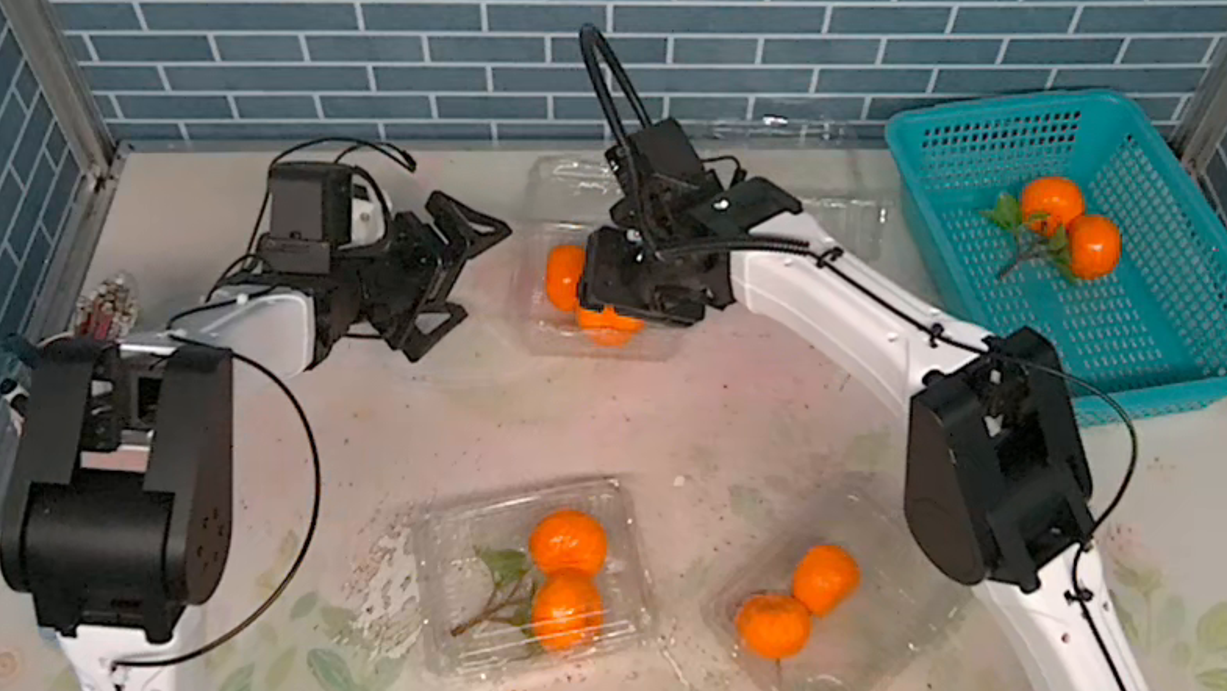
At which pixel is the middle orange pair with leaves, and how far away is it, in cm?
(1048, 205), 112.9 cm
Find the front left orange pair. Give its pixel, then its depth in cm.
(552, 588), 86.6 cm
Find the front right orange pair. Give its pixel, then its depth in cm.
(776, 626), 85.3 cm
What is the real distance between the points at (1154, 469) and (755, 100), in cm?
52.7
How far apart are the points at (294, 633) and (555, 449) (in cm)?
26.0
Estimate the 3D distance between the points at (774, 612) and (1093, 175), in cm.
59.3
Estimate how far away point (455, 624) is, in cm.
89.9
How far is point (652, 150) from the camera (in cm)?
84.7
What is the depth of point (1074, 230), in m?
1.10
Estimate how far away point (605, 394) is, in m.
1.05
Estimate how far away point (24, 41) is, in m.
1.13
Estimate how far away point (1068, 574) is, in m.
0.65
